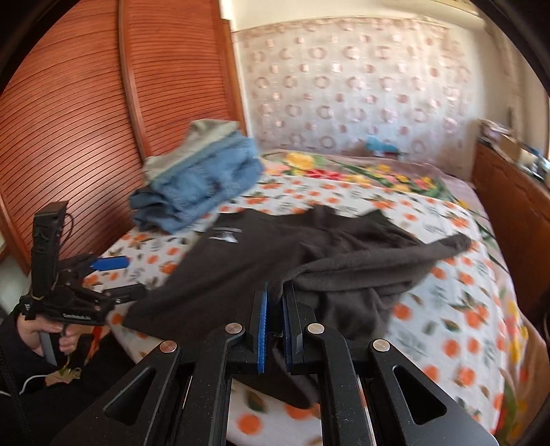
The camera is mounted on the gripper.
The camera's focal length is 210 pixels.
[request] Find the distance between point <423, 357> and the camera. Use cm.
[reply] 14.7cm
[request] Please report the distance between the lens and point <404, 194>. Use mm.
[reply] 391mm
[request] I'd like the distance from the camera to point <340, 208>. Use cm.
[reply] 37.9cm
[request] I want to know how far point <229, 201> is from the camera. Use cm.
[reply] 44.8cm
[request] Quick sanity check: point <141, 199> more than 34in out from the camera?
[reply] Nope
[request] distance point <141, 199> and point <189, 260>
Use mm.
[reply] 198mm
